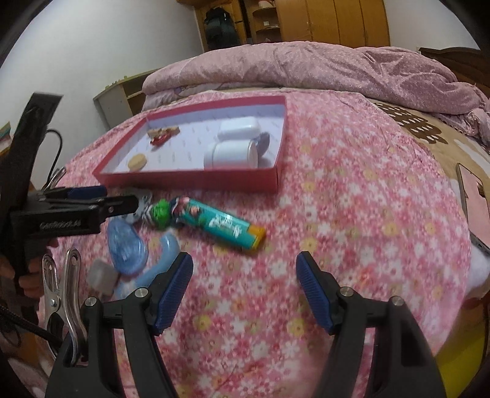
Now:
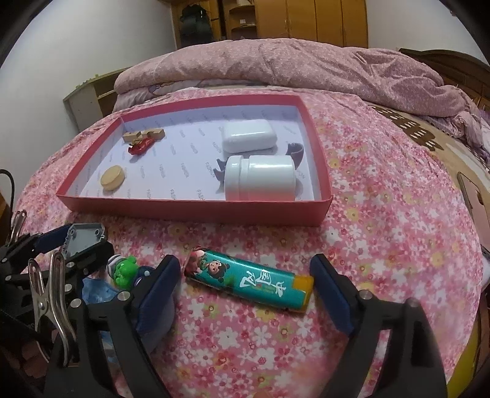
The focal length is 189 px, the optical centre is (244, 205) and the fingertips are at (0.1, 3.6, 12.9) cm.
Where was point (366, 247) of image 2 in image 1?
[315, 212]
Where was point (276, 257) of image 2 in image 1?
[237, 212]
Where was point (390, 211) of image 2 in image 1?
[341, 182]
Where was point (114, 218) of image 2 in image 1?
[135, 189]
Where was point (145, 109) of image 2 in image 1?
[168, 110]
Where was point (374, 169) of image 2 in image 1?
[335, 150]
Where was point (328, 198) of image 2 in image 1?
[274, 167]
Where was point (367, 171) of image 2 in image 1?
[328, 152]
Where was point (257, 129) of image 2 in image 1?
[245, 124]
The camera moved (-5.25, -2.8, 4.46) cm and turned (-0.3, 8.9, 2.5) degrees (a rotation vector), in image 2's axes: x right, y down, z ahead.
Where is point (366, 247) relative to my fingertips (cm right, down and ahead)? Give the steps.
In image 1: (315, 212)
Lens distortion: too large to triangulate
Depth by eye ≈ 11.3 cm
Right of the camera ≈ 8.7 cm
Down from the camera ≈ 3.0 cm
Offset = (right, down, depth) - fingertips = (8.7, 3.0, 11.3) - (0.1, 3.6, 12.9) = (8.6, -0.6, -1.6) cm
If I closed now, would that point be between the fingertips? no
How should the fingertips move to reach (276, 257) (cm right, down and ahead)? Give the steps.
In image 1: (237, 212)
Lens distortion: small
Corrected for the turn = (237, 212) rotated by (0.3, -8.9, -2.5) degrees = (208, 212)
Parallax in x = 208 - 276 = -68 px
Pixels from centre = 208 - 244 = -36 px
Depth = (focal length * move right - pixels from centre * move ahead) / parallax = (189 * (-5.25) - (-36) * 4.46) / (-68) = (-992.25 - (-160.56)) / (-68) = -831.69 / (-68) = 12.2 cm
Right of the camera = (x - centre x) * depth / focal length = (276 - 244) * 12.2 / 189 = 2.1 cm
Down from the camera = (y - centre y) * depth / focal length = (257 - 205) * 12.2 / 189 = 3.4 cm
Offset = (right, down, depth) - fingertips = (2.1, 3.4, 12.2) - (0.1, 3.6, 12.9) = (2.0, -0.2, -0.7) cm
If I closed now, would that point be between the fingertips? yes
